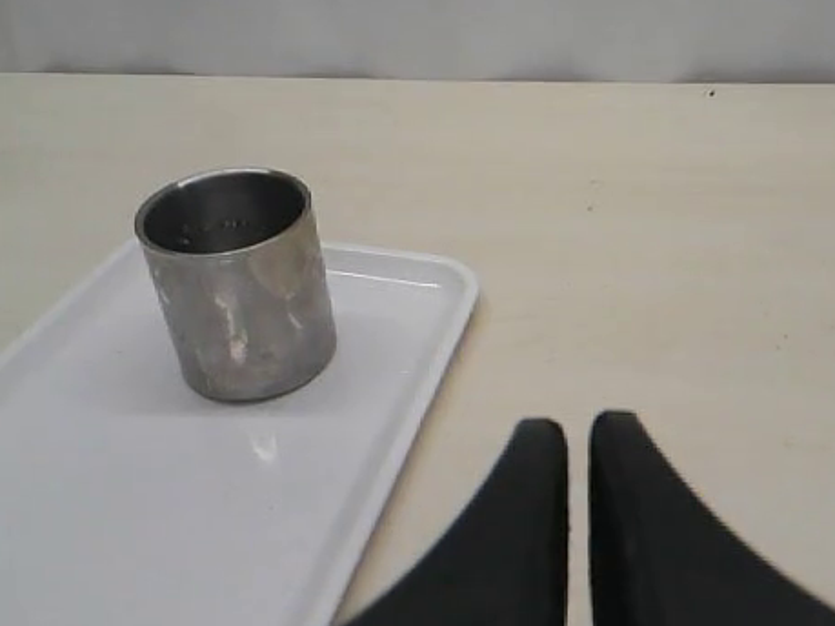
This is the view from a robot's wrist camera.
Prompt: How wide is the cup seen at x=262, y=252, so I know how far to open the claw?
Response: 67 millimeters

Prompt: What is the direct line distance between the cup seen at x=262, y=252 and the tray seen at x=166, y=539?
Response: 114 millimeters

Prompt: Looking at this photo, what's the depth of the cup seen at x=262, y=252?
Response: 363 millimeters

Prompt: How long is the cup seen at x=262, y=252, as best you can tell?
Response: 107 millimeters

